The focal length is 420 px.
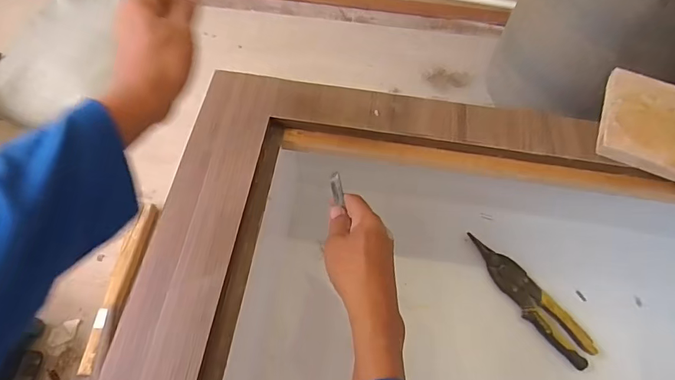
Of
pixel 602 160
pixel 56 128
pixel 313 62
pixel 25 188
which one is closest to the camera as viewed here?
pixel 25 188

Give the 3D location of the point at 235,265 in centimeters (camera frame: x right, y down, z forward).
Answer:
(-10.7, 8.0, 44.1)

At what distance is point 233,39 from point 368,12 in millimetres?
316

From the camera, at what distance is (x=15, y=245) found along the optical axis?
24.3 cm

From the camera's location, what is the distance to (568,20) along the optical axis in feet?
2.116

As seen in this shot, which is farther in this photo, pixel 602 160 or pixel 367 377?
pixel 602 160

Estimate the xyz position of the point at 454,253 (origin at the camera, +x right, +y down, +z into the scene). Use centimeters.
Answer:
(19.5, 10.6, 69.8)

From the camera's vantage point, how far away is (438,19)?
3.133 feet

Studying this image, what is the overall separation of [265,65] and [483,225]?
56.2cm

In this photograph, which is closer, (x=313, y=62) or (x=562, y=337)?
(x=562, y=337)

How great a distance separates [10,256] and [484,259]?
0.613 meters

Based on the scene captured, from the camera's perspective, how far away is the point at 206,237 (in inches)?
17.14

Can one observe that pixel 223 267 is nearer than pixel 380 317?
No

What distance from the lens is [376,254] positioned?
1.358ft

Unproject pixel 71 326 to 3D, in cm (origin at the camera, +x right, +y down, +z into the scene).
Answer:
(-39.3, 20.2, 62.1)

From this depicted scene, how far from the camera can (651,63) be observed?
23.17 inches

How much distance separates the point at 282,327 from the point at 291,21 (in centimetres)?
68.4

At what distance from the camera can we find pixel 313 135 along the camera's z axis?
20.36 inches

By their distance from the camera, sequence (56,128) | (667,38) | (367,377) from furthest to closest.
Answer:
(667,38)
(367,377)
(56,128)

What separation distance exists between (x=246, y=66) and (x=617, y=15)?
0.671 meters

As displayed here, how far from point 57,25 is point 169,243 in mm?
674

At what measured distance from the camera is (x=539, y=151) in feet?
1.632

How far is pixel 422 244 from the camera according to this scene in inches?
28.51
